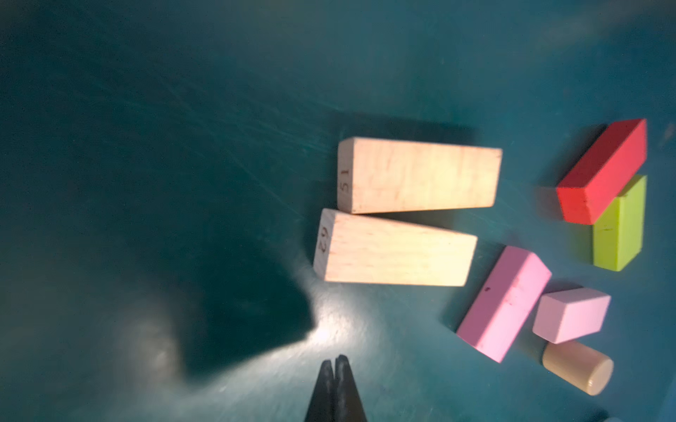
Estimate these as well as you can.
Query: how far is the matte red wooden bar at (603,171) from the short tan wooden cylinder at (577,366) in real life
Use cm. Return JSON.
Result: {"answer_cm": 13.0}
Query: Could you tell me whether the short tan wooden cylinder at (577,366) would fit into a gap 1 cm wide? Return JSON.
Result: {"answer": false}
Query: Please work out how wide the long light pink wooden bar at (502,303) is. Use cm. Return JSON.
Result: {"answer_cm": 3.3}
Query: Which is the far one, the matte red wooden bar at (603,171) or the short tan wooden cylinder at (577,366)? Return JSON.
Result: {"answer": "short tan wooden cylinder"}
